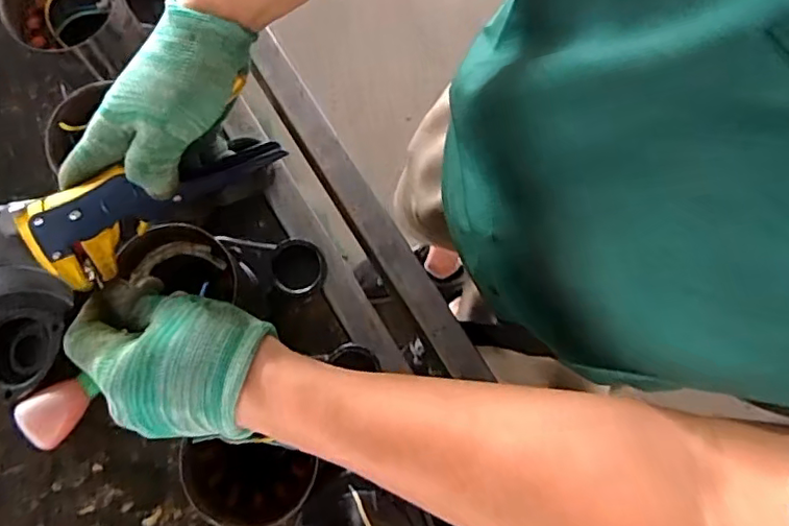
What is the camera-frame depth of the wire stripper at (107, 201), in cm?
39.9
